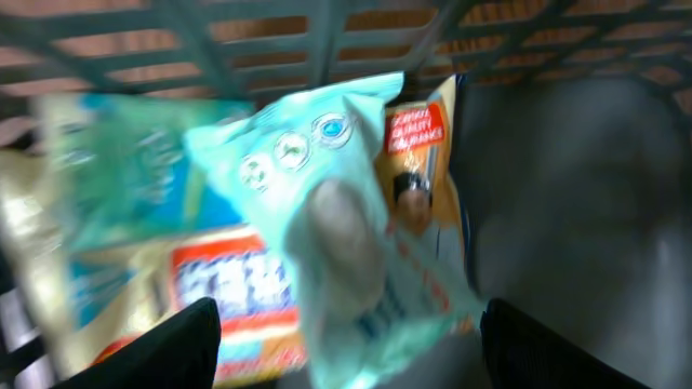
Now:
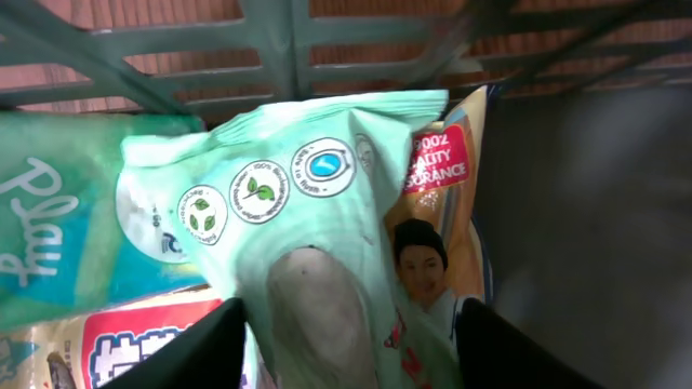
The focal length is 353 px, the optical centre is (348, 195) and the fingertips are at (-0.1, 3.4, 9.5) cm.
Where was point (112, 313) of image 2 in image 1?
[191, 245]
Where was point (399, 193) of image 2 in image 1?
[382, 144]
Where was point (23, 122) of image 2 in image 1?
[147, 104]
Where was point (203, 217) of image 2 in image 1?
[256, 173]
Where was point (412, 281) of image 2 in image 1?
[408, 216]
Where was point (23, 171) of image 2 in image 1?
[147, 135]
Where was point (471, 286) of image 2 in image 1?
[451, 221]
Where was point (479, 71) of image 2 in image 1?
[449, 65]
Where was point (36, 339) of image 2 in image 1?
[137, 265]
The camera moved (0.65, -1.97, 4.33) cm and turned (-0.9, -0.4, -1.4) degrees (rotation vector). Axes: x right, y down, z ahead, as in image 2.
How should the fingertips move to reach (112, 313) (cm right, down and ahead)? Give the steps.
Match in image 1: (191, 245)
Lens distortion: small
With the camera's turn undone = (191, 245) rotated by (0.9, 0.4, 1.4) degrees = (193, 235)
Shift in x = 193 − 112 = 81 px
Pixels from centre = 193 − 348 = -155 px
Depth = (focal length × move right − pixels from centre × move ahead) ÷ shift = (353 × 0.65 − (-155) × 4.33) ÷ 81 = (229.45 − (-671.15)) ÷ 81 = 900.6 ÷ 81 = 11.1 cm
Right of the camera = (x − centre x) × depth ÷ focal length = (112 − 348) × 11.1 ÷ 353 = -7.4 cm
Down from the camera = (y − centre y) × depth ÷ focal length = (313 − 195) × 11.1 ÷ 353 = 3.7 cm
Offset = (right, down, depth) − fingertips = (-7.4, 3.7, 11.1) − (-0.1, 3.4, 9.5) = (-7.3, 0.3, 1.6) cm
Would the fingertips close on that exact spot? no
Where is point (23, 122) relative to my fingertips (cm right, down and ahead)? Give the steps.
Match in image 1: (147, 104)
Lens distortion: small
With the camera's turn undone = (147, 104) rotated by (0.9, 0.4, 1.4) degrees = (152, 94)
Shift in x = 152 − 23 = 129 px
Pixels from centre = 152 − 348 = -196 px
Depth = (focal length × move right − pixels from centre × move ahead) ÷ shift = (353 × 0.65 − (-196) × 4.33) ÷ 129 = (229.45 − (-848.68)) ÷ 129 = 1078.13 ÷ 129 = 8.4 cm
Right of the camera = (x − centre x) × depth ÷ focal length = (23 − 348) × 8.4 ÷ 353 = -7.7 cm
Down from the camera = (y − centre y) × depth ÷ focal length = (122 − 195) × 8.4 ÷ 353 = -1.7 cm
Offset = (right, down, depth) − fingertips = (-7.7, -1.7, 8.4) − (-0.1, 3.4, 9.5) = (-7.6, -5.1, -1.1) cm
Would the fingertips close on that exact spot? no
